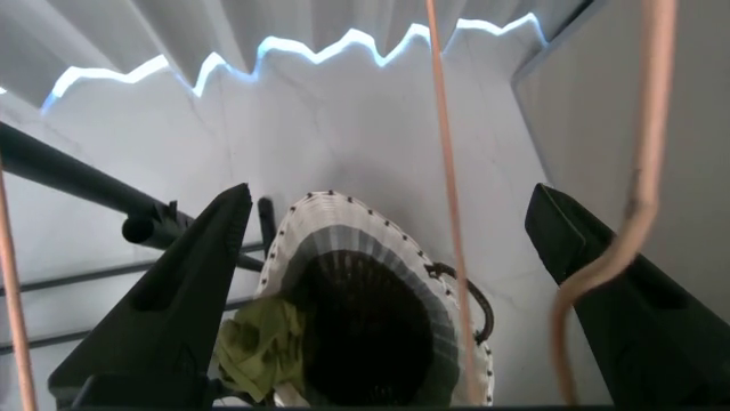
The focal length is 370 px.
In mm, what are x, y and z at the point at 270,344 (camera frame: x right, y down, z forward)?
(-121, 184, 493)

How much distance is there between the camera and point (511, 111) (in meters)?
1.196

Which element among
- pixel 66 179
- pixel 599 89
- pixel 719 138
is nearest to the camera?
pixel 66 179

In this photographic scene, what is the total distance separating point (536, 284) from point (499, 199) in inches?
10.74

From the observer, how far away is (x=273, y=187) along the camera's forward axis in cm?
107.6

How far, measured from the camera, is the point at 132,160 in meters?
1.057

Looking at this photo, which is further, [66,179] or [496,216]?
[496,216]

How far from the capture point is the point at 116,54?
3.305 feet

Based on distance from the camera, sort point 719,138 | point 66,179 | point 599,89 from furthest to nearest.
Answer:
1. point 599,89
2. point 719,138
3. point 66,179

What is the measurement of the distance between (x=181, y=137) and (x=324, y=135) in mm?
416

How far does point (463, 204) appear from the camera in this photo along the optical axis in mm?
1114

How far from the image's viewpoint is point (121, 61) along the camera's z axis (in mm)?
1039

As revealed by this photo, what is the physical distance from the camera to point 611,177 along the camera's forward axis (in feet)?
3.134

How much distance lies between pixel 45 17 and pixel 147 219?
0.903 meters

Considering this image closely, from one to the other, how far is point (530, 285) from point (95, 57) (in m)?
1.388

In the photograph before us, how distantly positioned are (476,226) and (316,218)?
0.587 m

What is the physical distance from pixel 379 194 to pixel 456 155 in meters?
0.275

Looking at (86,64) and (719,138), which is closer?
(719,138)

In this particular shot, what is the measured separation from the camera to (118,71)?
107.2cm

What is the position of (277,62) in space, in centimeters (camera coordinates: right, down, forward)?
(-26.0, -44.7, 114.9)

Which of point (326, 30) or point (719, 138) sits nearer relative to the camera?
point (719, 138)

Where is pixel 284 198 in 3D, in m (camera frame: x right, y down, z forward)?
(-0.222, -0.023, 1.074)

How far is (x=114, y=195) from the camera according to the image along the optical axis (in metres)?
0.274
